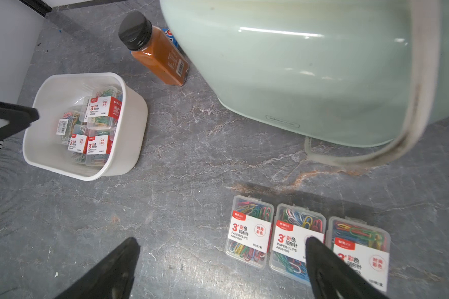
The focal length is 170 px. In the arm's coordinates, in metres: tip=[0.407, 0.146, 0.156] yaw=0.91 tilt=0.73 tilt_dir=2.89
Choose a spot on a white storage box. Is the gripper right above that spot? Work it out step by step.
White storage box: at (64, 89)
Where the gripper would land: (256, 210)
Gap right in the image ≈ -0.380 m
Gap up in the image ≈ 0.201 m
Image right, in the arm's axes = (cos(yaw), sin(yaw)) = (cos(0.91), sin(0.91)) = (0.614, 0.790)
Image up, in the arm's axes = (-sin(yaw), cos(yaw)) = (-0.790, 0.614)
Move = gap right × image right + gap up × image up = -0.380 × (0.614, 0.790) + 0.201 × (-0.790, 0.614) = (-0.392, -0.177) m
Target = tip + move = (0.407, 0.146) + (-0.392, -0.177) = (0.015, -0.031) m
Length of the move = √((-0.392)² + (-0.177)²) = 0.430 m
Lined up (within 0.02 m)? 0.430 ≥ 0.02, so no
